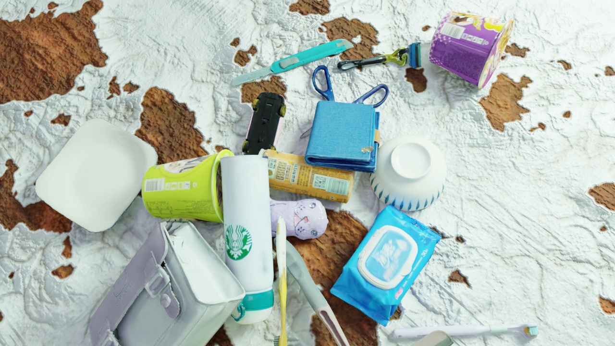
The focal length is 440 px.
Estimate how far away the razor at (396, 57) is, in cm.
75.3
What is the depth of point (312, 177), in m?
0.636
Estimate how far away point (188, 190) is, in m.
0.605
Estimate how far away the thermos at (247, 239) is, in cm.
60.5
